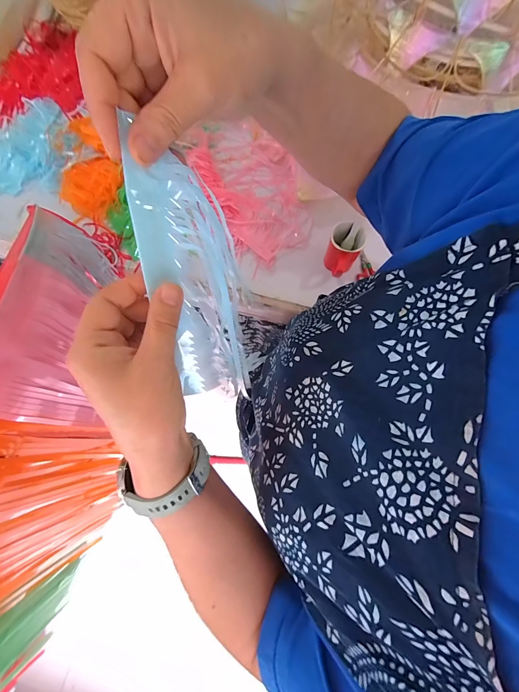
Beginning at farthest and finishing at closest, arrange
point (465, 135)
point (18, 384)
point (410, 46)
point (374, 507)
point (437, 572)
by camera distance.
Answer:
point (410, 46) > point (18, 384) > point (465, 135) > point (374, 507) > point (437, 572)

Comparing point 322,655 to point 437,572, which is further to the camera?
point 322,655

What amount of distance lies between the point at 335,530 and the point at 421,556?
5.6cm

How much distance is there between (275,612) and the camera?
24.0 cm

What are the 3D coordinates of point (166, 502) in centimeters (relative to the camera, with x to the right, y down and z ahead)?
(-6.1, 10.3, 19.1)

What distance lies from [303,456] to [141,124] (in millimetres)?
240

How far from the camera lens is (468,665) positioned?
12.7 centimetres

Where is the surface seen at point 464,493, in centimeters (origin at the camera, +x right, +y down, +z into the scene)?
(10.2, 7.3, 14.4)

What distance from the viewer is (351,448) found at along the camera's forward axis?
198 mm

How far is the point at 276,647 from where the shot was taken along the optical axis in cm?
22.0

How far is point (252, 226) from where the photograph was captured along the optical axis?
2.285 feet

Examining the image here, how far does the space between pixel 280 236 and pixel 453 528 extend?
26.39 inches

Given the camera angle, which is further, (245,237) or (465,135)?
(245,237)

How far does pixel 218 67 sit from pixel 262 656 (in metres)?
0.401

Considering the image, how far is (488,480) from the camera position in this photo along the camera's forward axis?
0.138m

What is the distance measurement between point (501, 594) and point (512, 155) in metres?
0.230

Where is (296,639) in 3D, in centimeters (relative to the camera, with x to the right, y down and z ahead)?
(2.7, 21.5, 21.3)

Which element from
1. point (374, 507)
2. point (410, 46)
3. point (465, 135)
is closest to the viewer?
point (374, 507)

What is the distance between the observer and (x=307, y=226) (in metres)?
0.713

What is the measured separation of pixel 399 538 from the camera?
0.522ft

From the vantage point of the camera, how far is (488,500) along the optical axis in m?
0.136

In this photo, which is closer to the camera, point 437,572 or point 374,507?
point 437,572

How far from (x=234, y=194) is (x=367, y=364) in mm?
631
